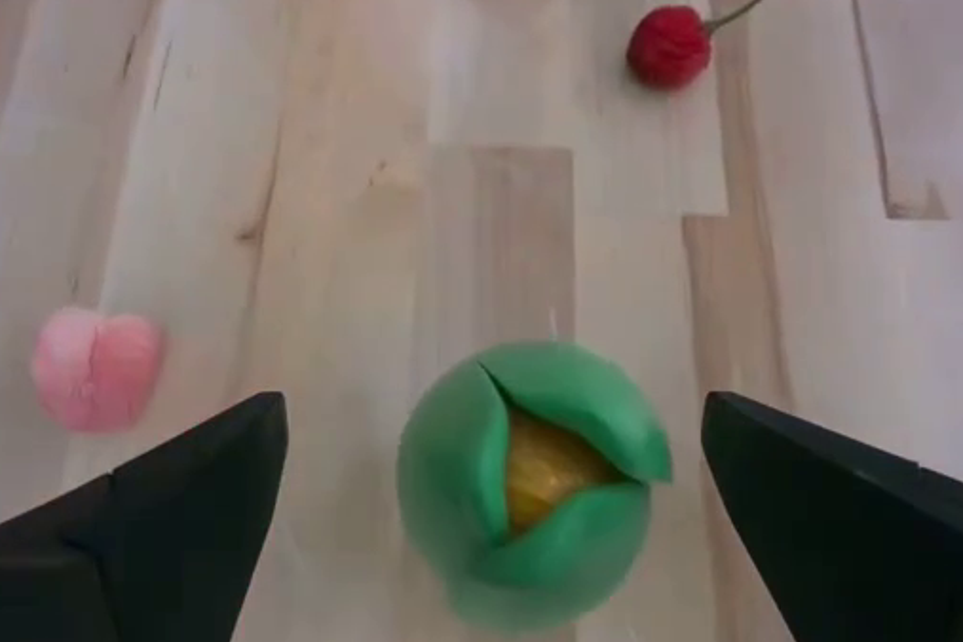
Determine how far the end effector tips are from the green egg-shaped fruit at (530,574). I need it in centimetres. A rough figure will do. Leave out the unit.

4

